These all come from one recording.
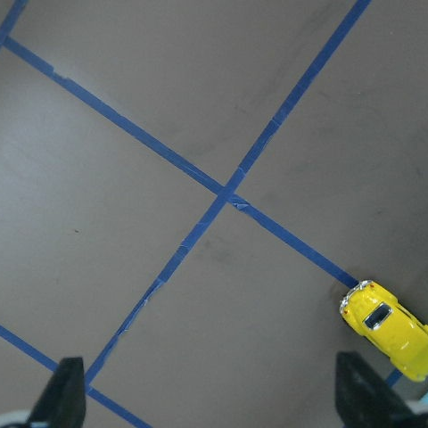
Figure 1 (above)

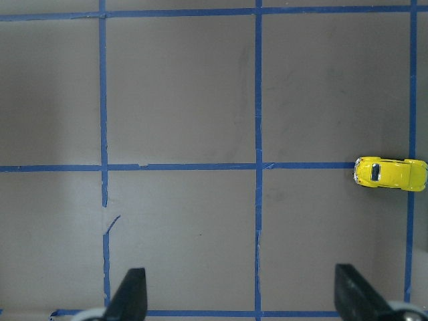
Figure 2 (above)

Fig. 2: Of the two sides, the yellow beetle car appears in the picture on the right.
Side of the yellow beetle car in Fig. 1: right.
